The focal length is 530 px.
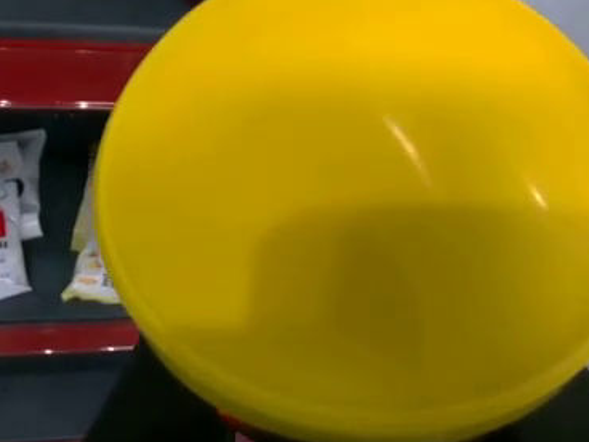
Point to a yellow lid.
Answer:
[373,189]

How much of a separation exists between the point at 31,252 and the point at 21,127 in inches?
7.50

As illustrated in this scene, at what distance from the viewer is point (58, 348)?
25.30 inches

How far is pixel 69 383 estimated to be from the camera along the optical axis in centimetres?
96.0

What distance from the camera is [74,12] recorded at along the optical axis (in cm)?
31.2

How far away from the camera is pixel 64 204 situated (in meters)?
0.71

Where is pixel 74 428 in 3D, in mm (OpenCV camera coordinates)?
(-392, 370, 925)

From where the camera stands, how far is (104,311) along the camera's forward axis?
637 mm

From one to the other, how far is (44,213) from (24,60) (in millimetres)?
447

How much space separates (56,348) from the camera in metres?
0.64

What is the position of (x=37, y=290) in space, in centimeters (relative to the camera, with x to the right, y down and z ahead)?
(-31.7, 8.6, 64.1)

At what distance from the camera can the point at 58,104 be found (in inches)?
12.58

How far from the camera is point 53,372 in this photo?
0.97m
